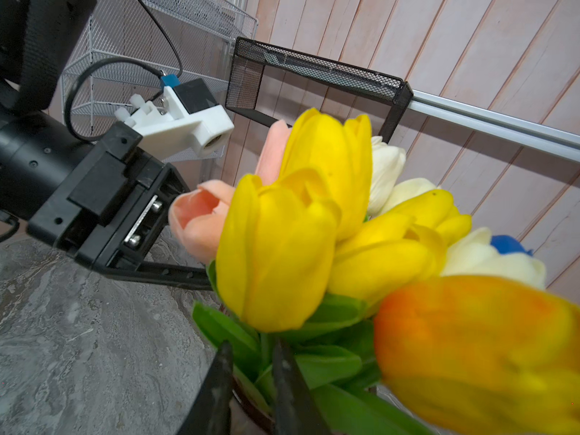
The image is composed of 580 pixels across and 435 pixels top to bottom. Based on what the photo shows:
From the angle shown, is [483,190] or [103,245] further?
[483,190]

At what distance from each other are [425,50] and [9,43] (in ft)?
1.864

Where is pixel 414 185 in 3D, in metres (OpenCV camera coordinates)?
(0.069, -0.017, 0.151)

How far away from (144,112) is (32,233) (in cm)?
10.5

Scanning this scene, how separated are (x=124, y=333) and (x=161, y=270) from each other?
27.3 centimetres

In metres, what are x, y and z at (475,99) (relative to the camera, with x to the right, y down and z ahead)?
(0.310, -0.188, 0.462)

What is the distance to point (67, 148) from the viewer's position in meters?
0.119

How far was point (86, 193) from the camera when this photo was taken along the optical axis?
0.331 ft

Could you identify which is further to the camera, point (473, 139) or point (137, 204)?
point (473, 139)

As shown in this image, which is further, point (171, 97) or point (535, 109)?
point (535, 109)

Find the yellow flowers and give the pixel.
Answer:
(275, 256)

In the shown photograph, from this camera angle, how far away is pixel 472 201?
0.501 meters

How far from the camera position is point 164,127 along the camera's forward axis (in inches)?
6.04

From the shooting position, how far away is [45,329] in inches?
10.96

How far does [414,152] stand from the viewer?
521 millimetres

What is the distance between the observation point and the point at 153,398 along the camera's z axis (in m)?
0.271

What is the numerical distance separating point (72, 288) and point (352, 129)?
0.457 metres

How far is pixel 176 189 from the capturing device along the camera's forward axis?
0.472ft
